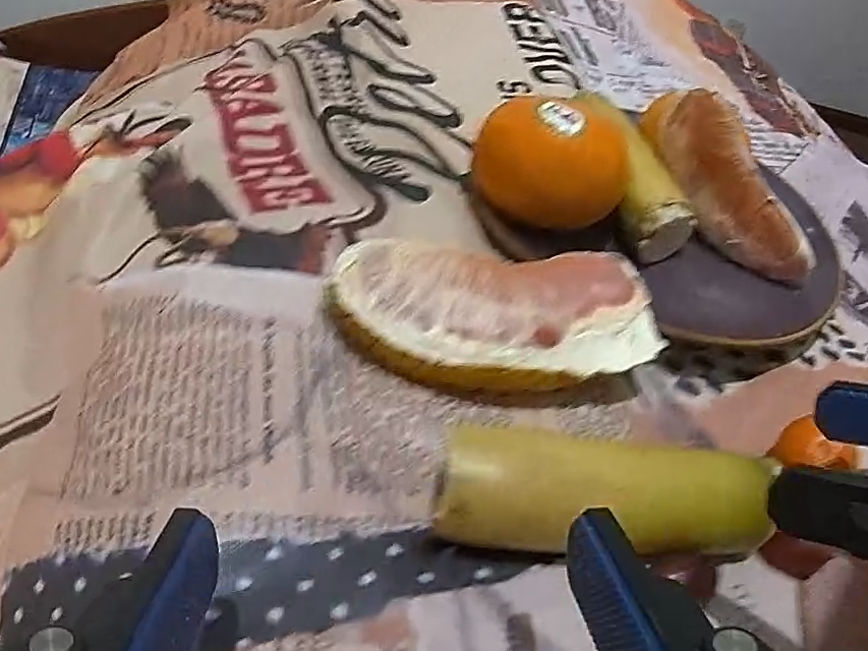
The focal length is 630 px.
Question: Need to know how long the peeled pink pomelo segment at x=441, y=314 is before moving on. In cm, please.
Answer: 11.6 cm

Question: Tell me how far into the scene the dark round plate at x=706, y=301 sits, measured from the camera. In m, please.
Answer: 0.251 m

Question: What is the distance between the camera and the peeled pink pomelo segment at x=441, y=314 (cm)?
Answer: 20.8 cm

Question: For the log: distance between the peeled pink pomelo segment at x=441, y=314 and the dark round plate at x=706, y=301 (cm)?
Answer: 12.9 cm

